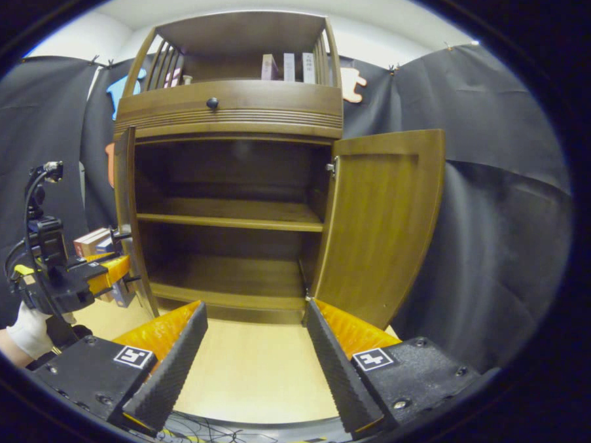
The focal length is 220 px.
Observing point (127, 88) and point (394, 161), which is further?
point (127, 88)

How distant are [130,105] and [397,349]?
646mm

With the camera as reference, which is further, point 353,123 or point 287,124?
point 353,123

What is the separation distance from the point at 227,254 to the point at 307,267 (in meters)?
0.394

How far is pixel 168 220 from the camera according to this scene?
1.451 feet

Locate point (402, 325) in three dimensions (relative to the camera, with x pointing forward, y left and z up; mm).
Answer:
(882, -606, -613)

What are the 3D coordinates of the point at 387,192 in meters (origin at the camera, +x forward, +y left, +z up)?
(0.267, -0.128, 0.044)

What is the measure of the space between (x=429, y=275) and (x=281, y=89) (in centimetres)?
99.1

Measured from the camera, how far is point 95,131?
2.021ft

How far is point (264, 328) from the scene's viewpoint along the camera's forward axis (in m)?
0.565

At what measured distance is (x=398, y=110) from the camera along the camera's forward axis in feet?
3.166

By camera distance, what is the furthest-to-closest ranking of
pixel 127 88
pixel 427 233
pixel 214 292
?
1. pixel 214 292
2. pixel 127 88
3. pixel 427 233

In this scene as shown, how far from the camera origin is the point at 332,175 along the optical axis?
1.477 feet

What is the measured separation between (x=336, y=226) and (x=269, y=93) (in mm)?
365

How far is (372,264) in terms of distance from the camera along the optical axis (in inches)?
11.94

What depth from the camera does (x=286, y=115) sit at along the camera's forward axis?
15.58 inches

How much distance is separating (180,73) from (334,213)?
0.916 metres

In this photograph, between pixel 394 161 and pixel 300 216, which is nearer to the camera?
pixel 394 161

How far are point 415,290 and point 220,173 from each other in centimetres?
110.8

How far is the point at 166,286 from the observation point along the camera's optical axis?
22.13 inches

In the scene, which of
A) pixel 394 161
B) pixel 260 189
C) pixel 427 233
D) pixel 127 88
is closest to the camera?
pixel 427 233

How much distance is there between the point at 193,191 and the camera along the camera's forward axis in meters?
0.791

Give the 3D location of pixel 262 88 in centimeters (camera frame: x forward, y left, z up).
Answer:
(37.1, 5.8, 33.5)
